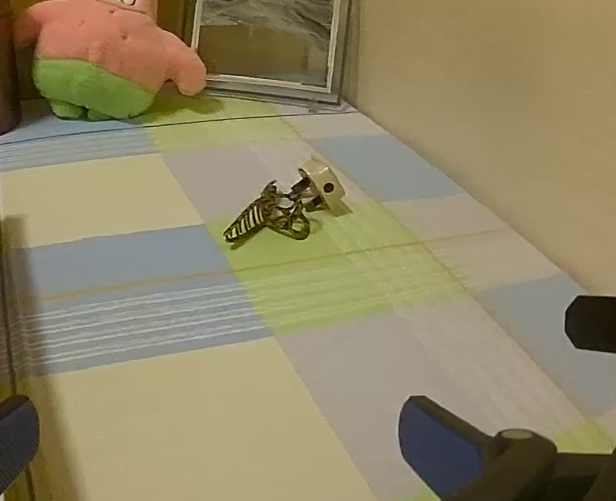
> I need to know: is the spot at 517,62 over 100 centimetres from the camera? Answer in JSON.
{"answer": false}
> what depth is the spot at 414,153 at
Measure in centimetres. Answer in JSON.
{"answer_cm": 66.5}
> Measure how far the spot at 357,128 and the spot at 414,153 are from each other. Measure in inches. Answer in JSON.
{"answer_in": 3.2}
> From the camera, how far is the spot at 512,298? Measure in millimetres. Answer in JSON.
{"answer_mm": 454}
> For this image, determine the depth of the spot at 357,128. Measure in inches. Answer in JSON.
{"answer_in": 27.5}
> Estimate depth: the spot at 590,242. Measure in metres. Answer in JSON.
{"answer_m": 0.475}
